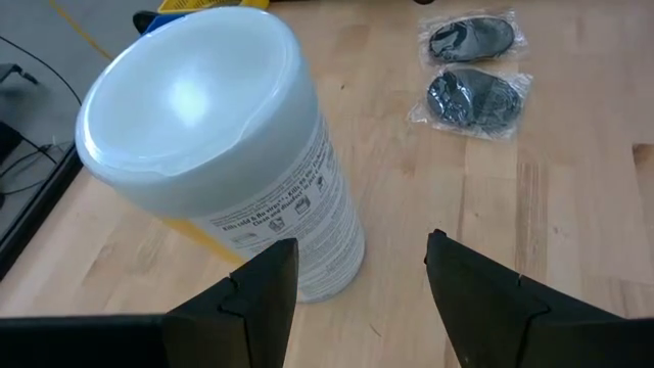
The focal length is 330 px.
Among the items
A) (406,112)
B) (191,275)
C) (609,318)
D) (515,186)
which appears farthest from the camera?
(406,112)

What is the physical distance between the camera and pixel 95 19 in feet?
8.339

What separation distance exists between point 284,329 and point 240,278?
2.2 centimetres

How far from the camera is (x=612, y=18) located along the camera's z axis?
377 mm

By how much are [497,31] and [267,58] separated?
37.1 cm

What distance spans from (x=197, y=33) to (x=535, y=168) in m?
0.302

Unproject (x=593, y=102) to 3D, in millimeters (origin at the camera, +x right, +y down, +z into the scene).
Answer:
(265, -85, 328)

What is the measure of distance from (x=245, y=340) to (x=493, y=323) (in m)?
0.050

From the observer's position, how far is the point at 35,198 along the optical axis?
416mm

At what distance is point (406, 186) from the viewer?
327 millimetres

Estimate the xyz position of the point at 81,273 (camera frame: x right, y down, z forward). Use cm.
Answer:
(-27.4, 9.5, 36.1)

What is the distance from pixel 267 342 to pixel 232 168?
0.072m

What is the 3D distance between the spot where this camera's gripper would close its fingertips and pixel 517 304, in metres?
0.054

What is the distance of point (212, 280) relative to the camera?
323 millimetres

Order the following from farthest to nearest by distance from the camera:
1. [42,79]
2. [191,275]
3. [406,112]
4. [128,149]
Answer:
[42,79] → [406,112] → [191,275] → [128,149]

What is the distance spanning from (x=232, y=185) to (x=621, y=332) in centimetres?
12.0

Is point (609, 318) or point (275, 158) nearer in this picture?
point (609, 318)

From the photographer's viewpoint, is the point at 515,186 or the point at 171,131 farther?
the point at 515,186

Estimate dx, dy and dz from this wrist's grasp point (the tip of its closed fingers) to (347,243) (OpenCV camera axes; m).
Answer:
(0.003, 0.023, 0.136)

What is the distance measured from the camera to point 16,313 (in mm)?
354

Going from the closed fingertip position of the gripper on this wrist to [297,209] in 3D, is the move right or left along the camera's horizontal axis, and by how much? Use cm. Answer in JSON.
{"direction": "left", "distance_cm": 2.6}

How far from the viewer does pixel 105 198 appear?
1.346 feet

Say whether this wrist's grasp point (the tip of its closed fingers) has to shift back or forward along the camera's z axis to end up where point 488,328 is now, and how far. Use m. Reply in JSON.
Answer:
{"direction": "back", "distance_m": 0.039}

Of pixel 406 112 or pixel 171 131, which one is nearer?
pixel 171 131

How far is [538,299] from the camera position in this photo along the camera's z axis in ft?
0.207

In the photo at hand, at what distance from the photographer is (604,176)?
28.9cm

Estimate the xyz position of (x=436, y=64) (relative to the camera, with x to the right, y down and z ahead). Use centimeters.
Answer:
(13.0, -14.9, 40.0)
